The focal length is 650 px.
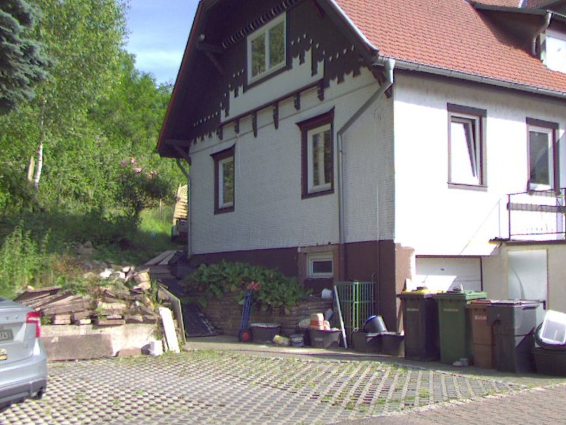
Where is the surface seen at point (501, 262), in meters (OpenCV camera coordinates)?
(4.31, 0.97, 13.24)

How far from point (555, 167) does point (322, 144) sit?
5276mm

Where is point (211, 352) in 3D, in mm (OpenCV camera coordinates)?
(-1142, 2147, 10201)

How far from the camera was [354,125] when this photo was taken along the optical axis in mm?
12746

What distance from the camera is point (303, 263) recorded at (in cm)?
1398

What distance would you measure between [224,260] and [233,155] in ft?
12.8

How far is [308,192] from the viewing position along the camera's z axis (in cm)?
1397

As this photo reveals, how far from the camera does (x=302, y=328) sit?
11.9m

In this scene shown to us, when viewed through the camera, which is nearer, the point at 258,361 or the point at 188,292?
the point at 258,361

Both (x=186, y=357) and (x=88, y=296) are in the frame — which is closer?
(x=186, y=357)

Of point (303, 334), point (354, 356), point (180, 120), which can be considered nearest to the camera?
point (354, 356)

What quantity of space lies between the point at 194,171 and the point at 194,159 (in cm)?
34

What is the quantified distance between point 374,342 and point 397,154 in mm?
3233

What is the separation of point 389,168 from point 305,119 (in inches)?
115

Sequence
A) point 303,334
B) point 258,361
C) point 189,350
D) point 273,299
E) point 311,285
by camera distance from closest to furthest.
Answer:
point 258,361
point 189,350
point 303,334
point 273,299
point 311,285

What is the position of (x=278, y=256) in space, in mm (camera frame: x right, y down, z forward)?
(-121, 972, 14815)

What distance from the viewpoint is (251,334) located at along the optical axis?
1225 centimetres

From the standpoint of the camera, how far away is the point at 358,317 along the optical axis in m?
12.0

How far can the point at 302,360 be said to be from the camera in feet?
31.1

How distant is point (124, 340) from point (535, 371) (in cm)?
619

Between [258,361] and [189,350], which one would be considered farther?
[189,350]

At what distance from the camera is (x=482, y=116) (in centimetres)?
1317

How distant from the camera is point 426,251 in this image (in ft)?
39.8
